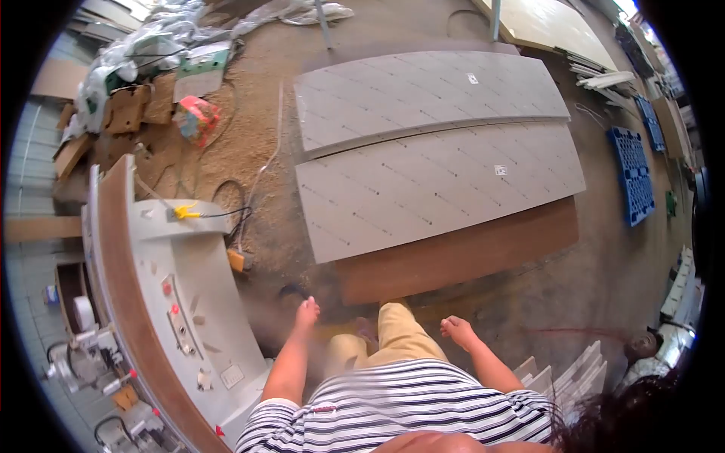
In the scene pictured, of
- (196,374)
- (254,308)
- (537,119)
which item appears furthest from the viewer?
(254,308)

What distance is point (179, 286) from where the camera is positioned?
2.406ft

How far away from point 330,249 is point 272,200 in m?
0.633

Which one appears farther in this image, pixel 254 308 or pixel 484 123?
pixel 254 308

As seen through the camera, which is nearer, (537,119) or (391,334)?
(391,334)

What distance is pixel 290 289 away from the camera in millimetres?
1222

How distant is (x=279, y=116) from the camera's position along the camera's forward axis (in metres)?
1.213

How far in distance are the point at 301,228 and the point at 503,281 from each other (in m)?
1.184

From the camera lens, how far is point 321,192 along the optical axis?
2.679 ft

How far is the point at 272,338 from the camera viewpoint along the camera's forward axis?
3.871 ft

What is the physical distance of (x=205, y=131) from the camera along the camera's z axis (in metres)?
1.218

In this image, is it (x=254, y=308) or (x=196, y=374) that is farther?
(x=254, y=308)

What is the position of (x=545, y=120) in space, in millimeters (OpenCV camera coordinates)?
(891, -506, 736)

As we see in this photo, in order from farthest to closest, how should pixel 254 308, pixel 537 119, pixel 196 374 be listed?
1. pixel 254 308
2. pixel 537 119
3. pixel 196 374

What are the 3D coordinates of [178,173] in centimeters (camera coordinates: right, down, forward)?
(-125.2, -36.9, 122.6)

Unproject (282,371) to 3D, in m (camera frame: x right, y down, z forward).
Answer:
(-0.153, 0.295, 0.388)

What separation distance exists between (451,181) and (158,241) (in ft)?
3.911

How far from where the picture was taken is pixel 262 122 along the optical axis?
1218mm

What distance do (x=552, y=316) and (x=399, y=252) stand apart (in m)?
1.265

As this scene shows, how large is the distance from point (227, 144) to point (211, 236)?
63.0 centimetres

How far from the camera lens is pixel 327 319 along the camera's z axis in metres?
1.212

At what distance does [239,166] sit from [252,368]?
120.1cm

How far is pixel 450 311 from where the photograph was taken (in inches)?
47.85
